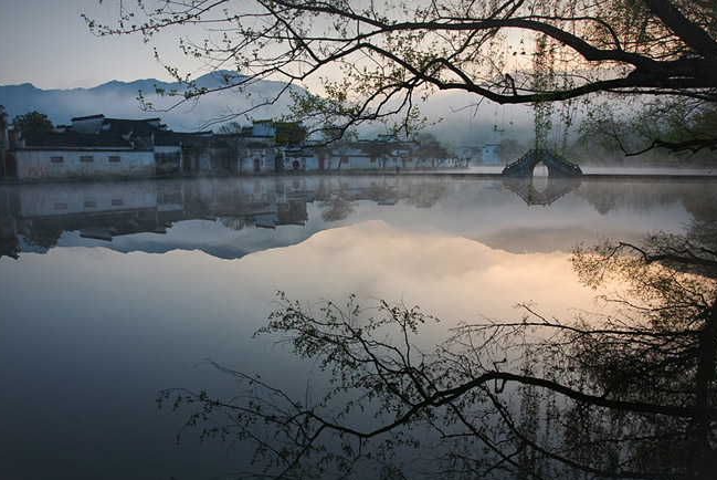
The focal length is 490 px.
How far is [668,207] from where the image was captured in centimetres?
2223

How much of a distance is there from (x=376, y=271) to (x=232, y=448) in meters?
6.32

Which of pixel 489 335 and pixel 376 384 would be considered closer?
pixel 376 384

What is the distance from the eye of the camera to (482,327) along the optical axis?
689 centimetres

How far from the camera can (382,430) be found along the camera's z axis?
442cm

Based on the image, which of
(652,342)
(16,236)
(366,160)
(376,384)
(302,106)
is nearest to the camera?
(376,384)

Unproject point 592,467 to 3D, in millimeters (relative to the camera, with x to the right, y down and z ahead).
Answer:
(1914, 1856, 3928)

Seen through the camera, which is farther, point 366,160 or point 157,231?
point 366,160

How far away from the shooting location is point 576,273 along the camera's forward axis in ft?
33.3

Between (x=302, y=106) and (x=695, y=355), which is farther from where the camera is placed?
(x=302, y=106)

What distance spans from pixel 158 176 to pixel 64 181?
959cm

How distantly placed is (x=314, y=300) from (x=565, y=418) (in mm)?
4457

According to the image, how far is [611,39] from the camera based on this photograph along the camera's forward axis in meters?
8.84

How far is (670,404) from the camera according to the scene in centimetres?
491

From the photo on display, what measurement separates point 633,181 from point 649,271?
37.3m

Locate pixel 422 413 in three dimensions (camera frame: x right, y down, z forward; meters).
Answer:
(0.63, 1.70, 4.74)

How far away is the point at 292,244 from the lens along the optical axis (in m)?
13.2

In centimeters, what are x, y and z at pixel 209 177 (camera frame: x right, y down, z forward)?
(-1497, -623, 4957)

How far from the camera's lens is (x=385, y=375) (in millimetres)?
5495

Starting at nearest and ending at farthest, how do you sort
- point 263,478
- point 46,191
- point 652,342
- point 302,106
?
point 263,478
point 652,342
point 302,106
point 46,191

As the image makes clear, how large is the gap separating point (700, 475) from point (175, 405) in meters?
4.60

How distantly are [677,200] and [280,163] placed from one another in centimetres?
4393

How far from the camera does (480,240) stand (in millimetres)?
13890
